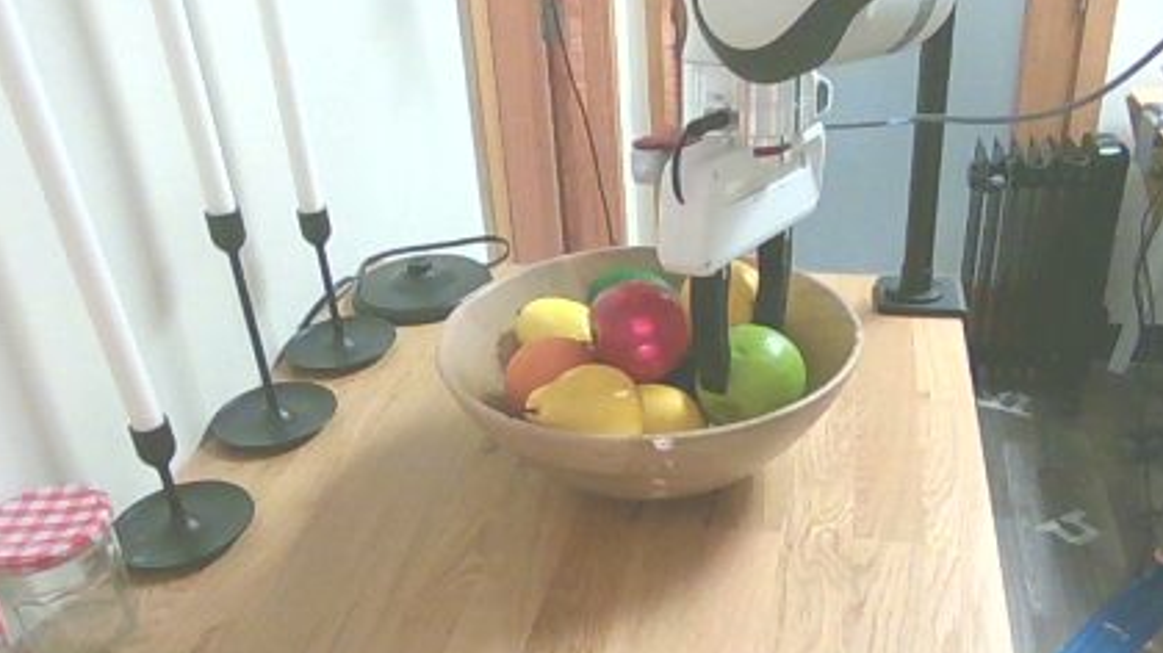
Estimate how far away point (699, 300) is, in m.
0.740
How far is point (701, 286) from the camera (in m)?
0.733
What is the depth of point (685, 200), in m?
0.676
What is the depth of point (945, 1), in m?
0.631
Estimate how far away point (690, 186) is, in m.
0.673
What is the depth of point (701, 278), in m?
0.727
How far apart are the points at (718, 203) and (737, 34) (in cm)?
13.2
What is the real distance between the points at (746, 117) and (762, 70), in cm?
11.3
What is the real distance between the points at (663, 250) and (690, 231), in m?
0.024
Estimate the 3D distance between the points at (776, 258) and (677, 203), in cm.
15.5
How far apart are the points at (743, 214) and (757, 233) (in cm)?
2.9
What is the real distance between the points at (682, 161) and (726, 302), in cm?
11.4
